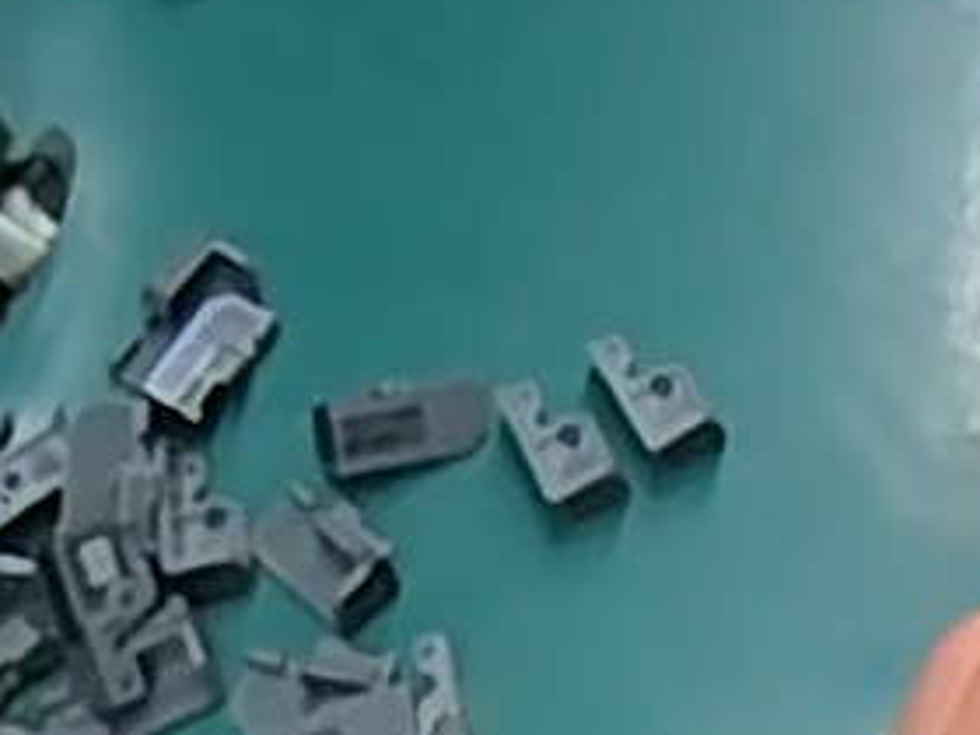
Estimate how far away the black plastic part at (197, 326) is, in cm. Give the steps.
Edges: (255, 266), (141, 402)
True span ≈ 2.4 cm
Span in pixels = √((255 - 141)² + (402 - 266)²) = 177 px
Focal length ≈ 2330 px
Distance = focal length · true span / span in pixels = 2330 · 2.4 / 177 = 31.6 cm
